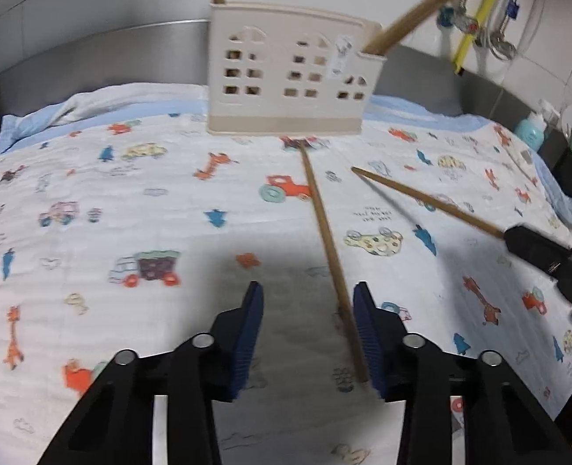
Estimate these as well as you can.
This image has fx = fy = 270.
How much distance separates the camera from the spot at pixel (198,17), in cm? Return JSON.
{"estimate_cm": 27.1}
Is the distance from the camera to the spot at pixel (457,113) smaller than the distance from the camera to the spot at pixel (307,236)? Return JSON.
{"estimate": false}
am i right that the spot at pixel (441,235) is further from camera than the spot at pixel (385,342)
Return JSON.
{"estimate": true}
